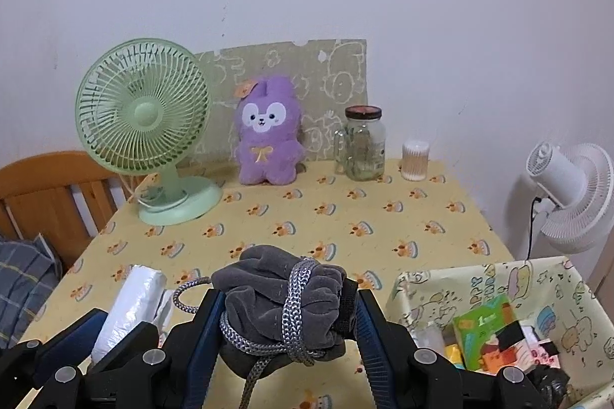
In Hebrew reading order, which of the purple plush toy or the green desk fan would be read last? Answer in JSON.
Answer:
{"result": "the green desk fan"}
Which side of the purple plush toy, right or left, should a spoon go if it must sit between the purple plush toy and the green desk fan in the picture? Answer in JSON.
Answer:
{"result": "left"}
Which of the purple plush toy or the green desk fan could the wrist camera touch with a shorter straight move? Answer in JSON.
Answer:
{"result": "the green desk fan"}
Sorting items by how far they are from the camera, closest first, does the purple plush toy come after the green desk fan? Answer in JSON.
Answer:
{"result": "yes"}
